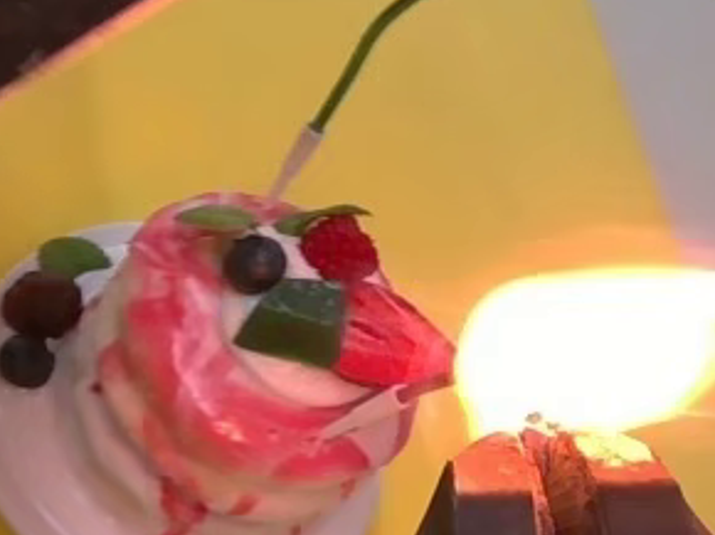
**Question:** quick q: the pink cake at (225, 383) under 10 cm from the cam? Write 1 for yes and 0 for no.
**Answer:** 0

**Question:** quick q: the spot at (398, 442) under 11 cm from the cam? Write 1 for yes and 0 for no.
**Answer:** 0

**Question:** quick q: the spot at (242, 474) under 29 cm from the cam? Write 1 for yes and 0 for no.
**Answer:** 1

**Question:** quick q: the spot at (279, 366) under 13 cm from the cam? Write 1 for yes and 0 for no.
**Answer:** 0

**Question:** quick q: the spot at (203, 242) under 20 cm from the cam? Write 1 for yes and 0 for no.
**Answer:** 0

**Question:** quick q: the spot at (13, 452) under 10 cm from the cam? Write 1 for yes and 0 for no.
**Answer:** 0

